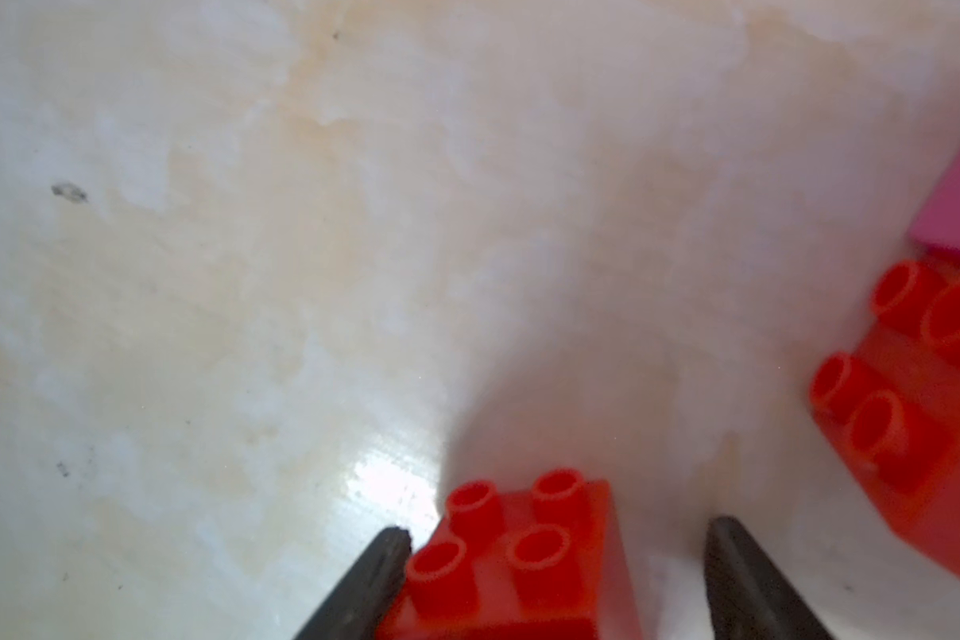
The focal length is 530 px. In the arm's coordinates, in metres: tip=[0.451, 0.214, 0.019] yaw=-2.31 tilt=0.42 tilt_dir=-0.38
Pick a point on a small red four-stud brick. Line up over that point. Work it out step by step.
Small red four-stud brick: at (518, 610)
Where the gripper would land: (561, 555)
Offset right in the picture ~ -0.002 m
Offset up in the picture ~ 0.009 m, ignoring height (the point only appears below the landing spot because of the viewpoint)
Picture right, in the arm's axes = (cos(yaw), sin(yaw)) = (cos(-2.31), sin(-2.31)) = (-0.674, -0.739)
Picture up, in the arm's axes = (-sin(yaw), cos(yaw)) = (0.739, -0.674)
Move = offset right * picture right + offset up * picture up = -0.002 * (-0.674, -0.739) + 0.009 * (0.739, -0.674) = (0.008, -0.005) m
Target = tip + move = (0.451, 0.214) + (0.008, -0.005) = (0.459, 0.209) m
Distance to move = sqrt(0.008**2 + (-0.005)**2) = 0.009 m
Already lined up (within 0.02 m)? 0.009 < 0.02, so yes
